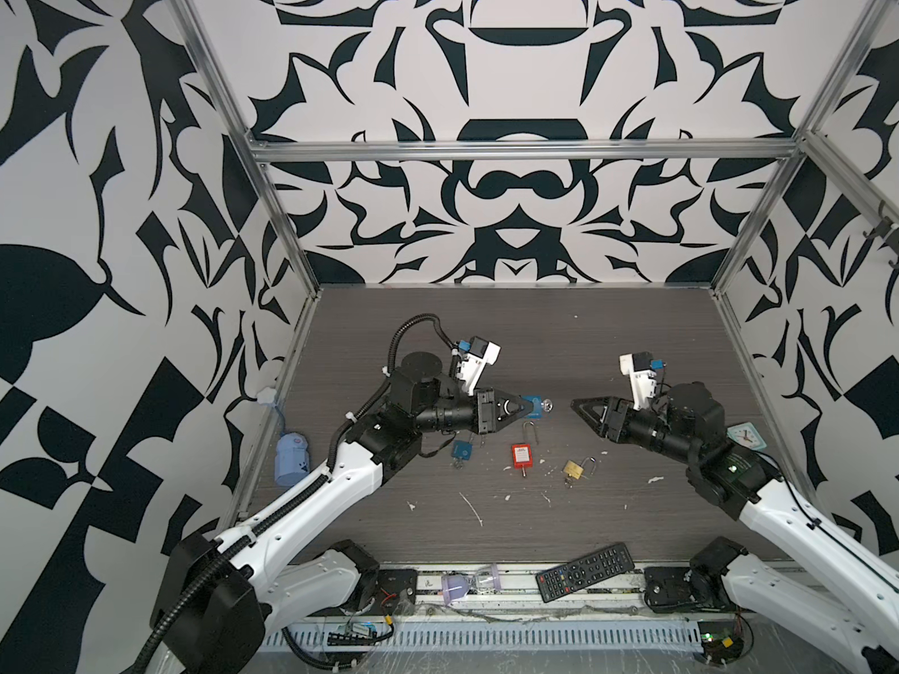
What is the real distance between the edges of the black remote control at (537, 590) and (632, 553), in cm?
18.2
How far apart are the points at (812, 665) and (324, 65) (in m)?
1.355
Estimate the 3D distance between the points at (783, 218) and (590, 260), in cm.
46.6
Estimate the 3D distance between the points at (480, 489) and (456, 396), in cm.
31.9
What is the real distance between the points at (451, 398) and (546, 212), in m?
0.645
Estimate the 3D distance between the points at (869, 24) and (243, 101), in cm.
119.1
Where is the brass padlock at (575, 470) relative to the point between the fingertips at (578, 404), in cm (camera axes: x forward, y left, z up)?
15.9, -2.3, -16.5
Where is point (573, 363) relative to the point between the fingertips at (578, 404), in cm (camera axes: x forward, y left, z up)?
-6.2, 2.0, 7.5
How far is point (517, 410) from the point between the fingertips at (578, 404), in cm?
11.8
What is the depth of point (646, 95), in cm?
89.2
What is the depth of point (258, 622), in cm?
43.2
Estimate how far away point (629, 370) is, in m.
0.686
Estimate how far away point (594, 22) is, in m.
0.785
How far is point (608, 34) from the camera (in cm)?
79.6
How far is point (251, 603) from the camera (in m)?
0.405
